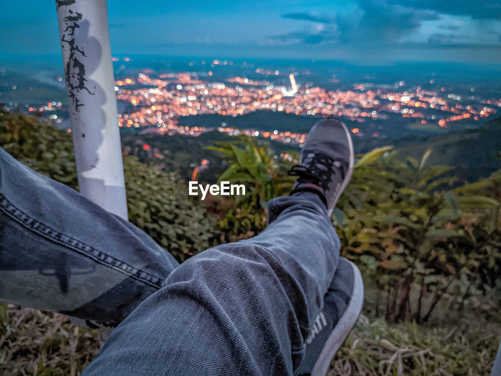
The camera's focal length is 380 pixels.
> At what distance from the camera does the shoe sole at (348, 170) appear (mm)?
829 mm.
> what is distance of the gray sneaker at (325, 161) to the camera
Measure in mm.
821 mm.
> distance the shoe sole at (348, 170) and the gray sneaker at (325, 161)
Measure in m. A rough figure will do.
0.06 m.
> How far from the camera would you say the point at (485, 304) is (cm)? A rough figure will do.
74 cm.
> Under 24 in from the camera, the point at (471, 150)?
No.
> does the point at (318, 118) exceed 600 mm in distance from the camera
Yes.
